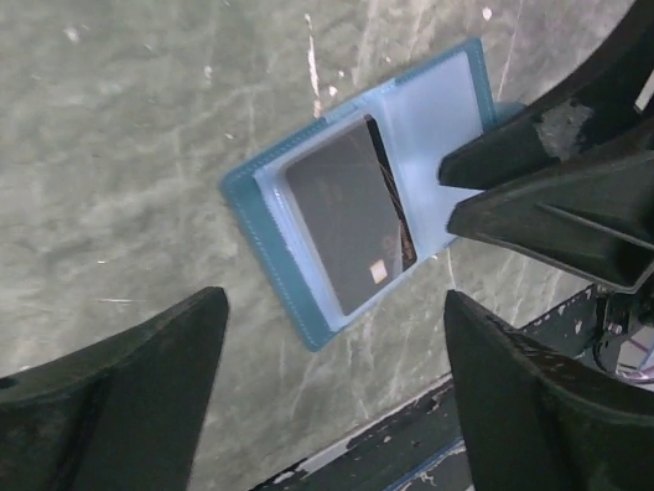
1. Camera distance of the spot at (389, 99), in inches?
9.5
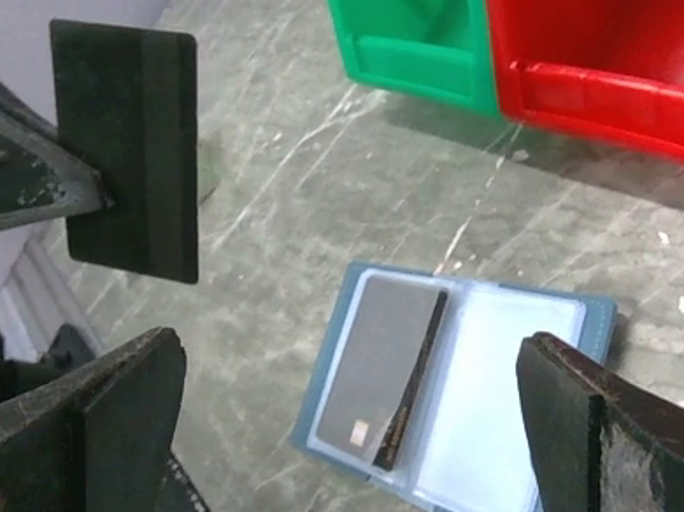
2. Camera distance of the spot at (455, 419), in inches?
11.6
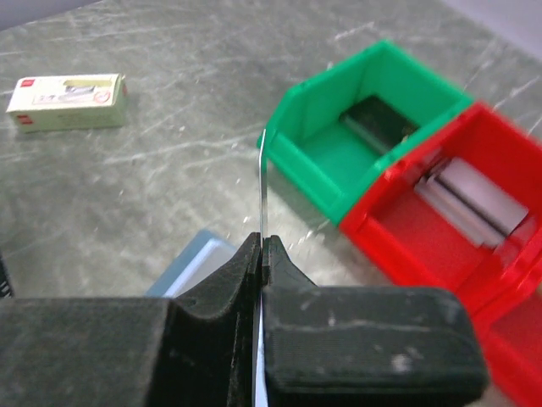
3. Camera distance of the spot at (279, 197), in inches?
13.7
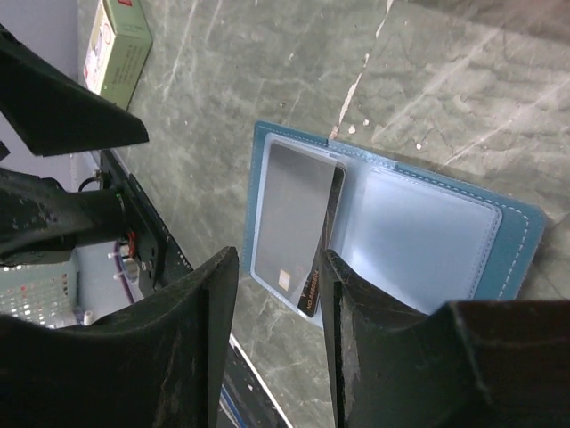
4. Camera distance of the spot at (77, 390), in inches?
1.6
